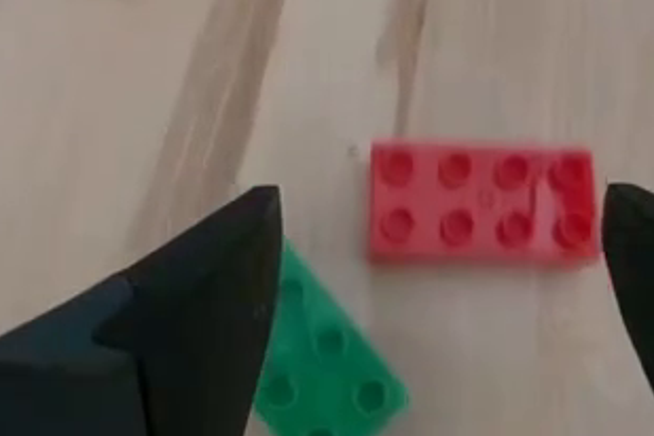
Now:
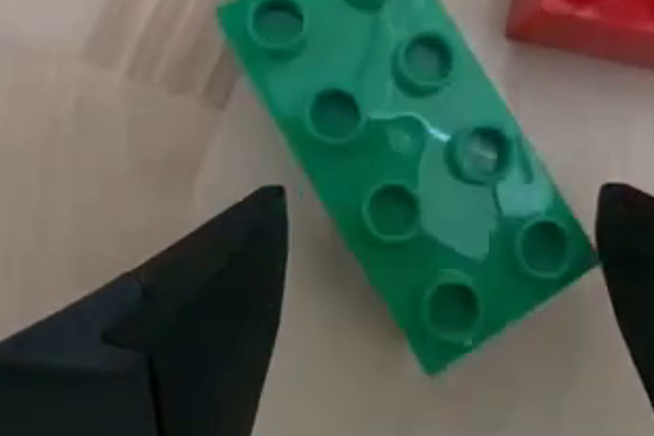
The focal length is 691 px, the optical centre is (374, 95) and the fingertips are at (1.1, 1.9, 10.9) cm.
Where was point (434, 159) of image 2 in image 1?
[299, 357]
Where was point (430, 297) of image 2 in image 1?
out of view
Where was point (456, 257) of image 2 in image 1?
[318, 412]
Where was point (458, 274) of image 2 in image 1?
[321, 422]
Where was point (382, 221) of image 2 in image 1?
[276, 397]
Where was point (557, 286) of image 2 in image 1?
[384, 419]
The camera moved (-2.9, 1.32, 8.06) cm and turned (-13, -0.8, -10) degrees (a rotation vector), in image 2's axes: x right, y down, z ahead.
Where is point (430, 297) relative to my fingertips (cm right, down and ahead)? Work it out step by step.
Match in image 1: out of view, so can't triangulate
Depth ~ 9.8 cm
Right of the camera = (x - centre x) * depth / focal length = (430 - 374) * 9.8 / 691 = 0.8 cm
Down from the camera = (y - centre y) * depth / focal length = (297 - 95) * 9.8 / 691 = 2.9 cm
From the fingertips = (right, down, depth) - fingertips = (0.8, 2.9, 9.8) - (1.1, 1.9, 10.9) = (-0.3, 1.0, -1.1) cm
Between the fingers? yes
